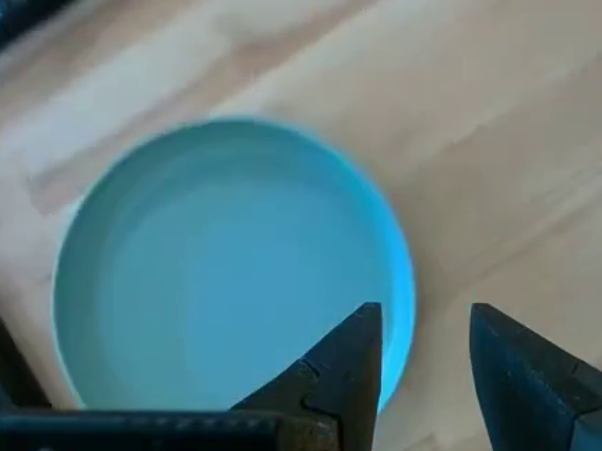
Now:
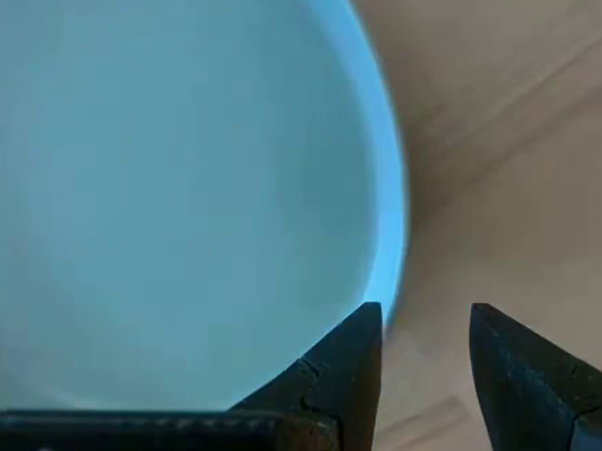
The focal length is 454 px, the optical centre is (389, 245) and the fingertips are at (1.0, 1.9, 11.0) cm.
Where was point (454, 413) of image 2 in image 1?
[431, 446]
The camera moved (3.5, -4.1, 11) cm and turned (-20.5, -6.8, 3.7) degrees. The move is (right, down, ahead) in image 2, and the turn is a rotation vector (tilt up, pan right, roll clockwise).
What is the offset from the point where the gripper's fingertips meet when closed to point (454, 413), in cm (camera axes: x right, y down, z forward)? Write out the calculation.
Same point in image 1: (431, 446)
Lens distortion: small
With the camera's turn undone = (431, 446) rotated by (20.5, 6.8, -3.7) degrees = (488, 269)
Shift in y = 269 - 413 = -144 px
Pixels from centre = 269 - 245 = 24 px
Depth = (focal length * move down - pixels from centre * move ahead) / shift = (454 * (-4.1) - 24 * 11) / (-144) = (-1861.4 - 264) / (-144) = -2125.4 / (-144) = 14.8 cm
Right of the camera = (x - centre x) * depth / focal length = (454 - 389) * 14.8 / 454 = 2.1 cm
Down from the camera = (y - centre y) * depth / focal length = (413 - 245) * 14.8 / 454 = 5.5 cm
From the fingertips = (right, down, depth) - fingertips = (2.1, 5.5, 14.8) - (1.0, 1.9, 11.0) = (1.1, 3.6, 3.8) cm
Between the fingers? no
